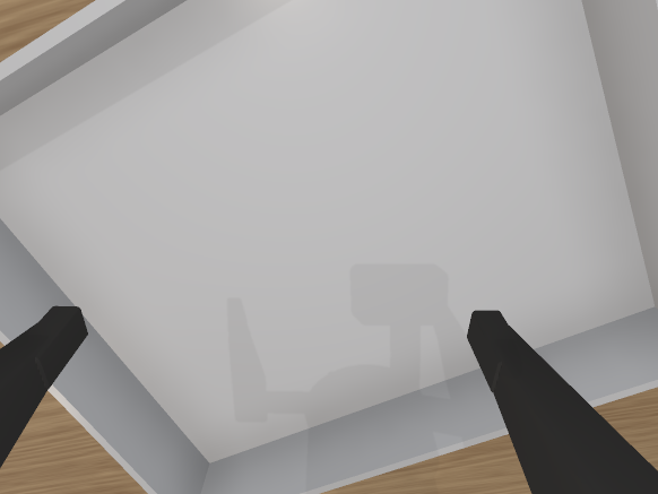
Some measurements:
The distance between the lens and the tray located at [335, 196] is 223 mm.
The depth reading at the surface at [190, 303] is 253 mm.
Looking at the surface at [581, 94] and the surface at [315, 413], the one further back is the surface at [315, 413].
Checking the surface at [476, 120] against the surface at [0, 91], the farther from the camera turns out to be the surface at [476, 120].
